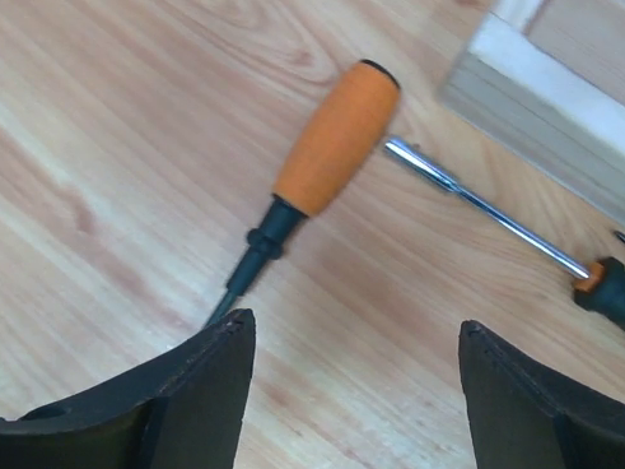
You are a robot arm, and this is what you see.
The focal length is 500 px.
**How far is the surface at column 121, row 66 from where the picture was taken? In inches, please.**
Roughly 9 in

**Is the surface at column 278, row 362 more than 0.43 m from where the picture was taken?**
No

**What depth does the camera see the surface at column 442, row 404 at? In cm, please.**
Roughly 21 cm

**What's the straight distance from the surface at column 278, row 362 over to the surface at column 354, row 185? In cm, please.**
Roughly 8 cm

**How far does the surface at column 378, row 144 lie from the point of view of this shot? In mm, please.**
Roughly 216 mm

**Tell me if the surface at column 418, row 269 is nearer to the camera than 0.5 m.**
Yes

